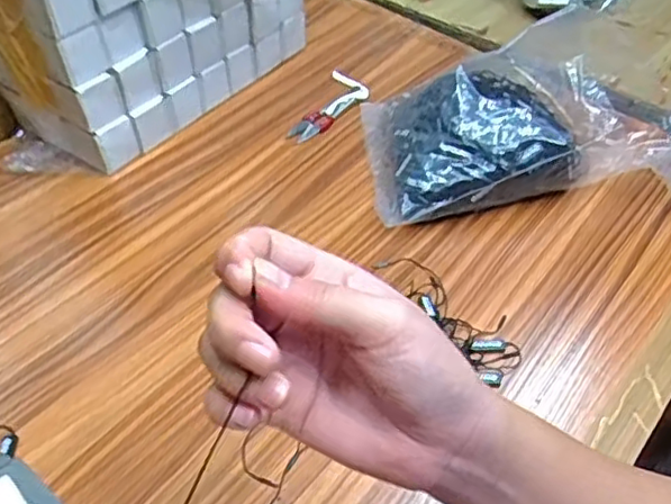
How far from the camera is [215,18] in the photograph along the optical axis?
677mm

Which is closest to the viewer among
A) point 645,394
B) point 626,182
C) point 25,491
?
point 25,491

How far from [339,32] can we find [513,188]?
0.336 metres

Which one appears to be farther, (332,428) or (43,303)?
(43,303)

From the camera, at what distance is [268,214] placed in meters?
0.620

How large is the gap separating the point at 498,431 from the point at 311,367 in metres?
0.078

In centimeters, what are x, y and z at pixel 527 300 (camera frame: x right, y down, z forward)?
(15.6, 3.9, 54.3)

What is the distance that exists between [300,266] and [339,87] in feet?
1.684

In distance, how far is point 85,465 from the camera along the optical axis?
0.465m

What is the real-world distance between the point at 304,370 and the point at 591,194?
449 millimetres

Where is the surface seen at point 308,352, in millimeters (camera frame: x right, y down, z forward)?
(-10, 39, 272)

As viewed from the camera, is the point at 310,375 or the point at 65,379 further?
the point at 65,379

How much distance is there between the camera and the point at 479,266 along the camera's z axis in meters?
0.570

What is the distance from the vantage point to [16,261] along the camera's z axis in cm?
59.6

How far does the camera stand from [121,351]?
52.4 cm

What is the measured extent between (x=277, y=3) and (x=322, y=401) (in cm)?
55.8

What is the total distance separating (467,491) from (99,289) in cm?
38.6

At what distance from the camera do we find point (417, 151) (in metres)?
0.603

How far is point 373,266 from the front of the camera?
576mm

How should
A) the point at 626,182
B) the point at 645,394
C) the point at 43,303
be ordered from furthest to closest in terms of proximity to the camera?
the point at 626,182, the point at 43,303, the point at 645,394

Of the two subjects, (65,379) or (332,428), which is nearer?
(332,428)

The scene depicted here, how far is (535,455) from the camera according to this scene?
0.908 ft

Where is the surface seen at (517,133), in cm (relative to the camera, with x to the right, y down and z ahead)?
(15.7, -10.2, 58.6)
